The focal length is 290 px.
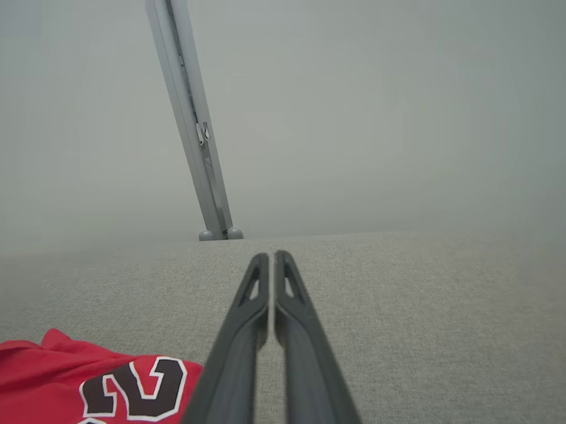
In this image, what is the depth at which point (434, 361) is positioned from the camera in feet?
0.733

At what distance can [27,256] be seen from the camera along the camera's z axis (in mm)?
475

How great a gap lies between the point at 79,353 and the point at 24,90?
0.721 metres

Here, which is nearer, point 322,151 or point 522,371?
point 522,371

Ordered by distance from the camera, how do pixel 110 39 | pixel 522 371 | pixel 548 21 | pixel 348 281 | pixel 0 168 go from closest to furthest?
pixel 522 371, pixel 348 281, pixel 548 21, pixel 110 39, pixel 0 168

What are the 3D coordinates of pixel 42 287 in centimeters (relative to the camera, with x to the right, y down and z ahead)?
(-32.7, 10.1, 36.4)

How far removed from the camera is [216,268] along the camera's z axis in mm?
368

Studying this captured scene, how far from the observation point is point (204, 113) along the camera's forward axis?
2.122 ft

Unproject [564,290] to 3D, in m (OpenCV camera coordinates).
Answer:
(0.287, 0.080, 0.292)

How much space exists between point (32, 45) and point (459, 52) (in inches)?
33.59

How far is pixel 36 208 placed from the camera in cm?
78.4

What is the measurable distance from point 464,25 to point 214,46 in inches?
17.78

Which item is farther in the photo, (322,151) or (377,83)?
(322,151)

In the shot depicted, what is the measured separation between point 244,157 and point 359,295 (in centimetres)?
46.9

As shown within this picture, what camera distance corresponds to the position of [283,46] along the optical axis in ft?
1.885

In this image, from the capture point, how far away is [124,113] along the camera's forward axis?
0.647 metres

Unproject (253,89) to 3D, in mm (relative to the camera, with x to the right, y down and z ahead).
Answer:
(-62, -251, 614)

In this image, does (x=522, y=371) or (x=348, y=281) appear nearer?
(x=522, y=371)

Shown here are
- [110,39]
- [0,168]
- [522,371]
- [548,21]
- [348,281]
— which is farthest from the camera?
[0,168]

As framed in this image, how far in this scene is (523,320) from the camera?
258 millimetres

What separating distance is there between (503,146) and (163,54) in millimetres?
708

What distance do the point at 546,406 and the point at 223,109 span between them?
652mm

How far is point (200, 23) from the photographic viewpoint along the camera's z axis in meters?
0.572
